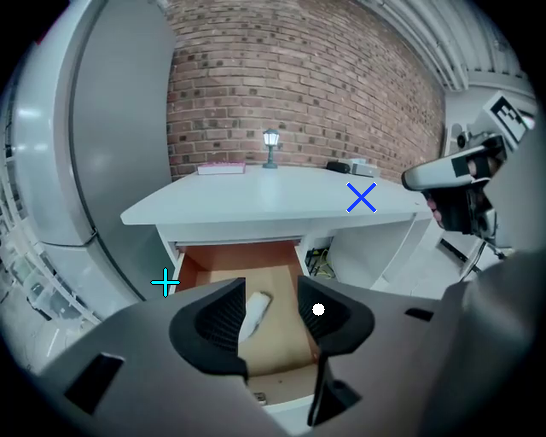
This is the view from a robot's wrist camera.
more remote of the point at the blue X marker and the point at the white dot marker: The point at the blue X marker.
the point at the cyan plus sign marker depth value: 431 millimetres.
